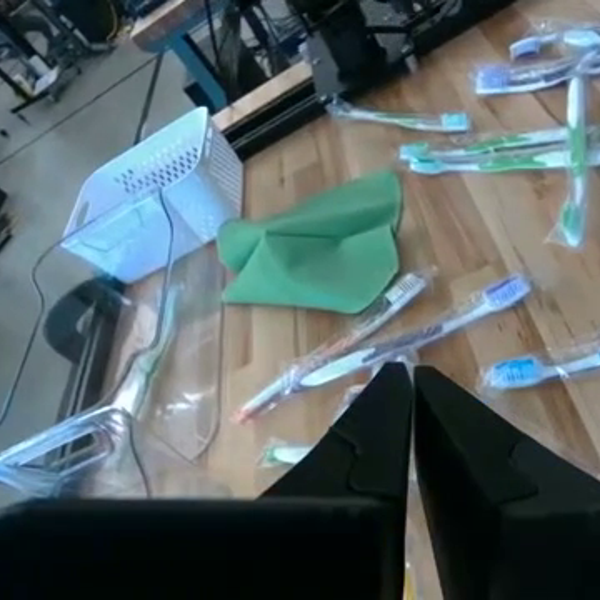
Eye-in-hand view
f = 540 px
Query: Say the depth of the green cloth. I need it in centimetres.
Result: Roughly 46.9 cm from the viewpoint.
Query: How far does the camera sit from the white perforated basket (centimetres)?
Result: About 55.5 cm.
Query: Before the grasp: does the white perforated basket fit within a 9 cm grip aperture? Return a boolean.
Result: false
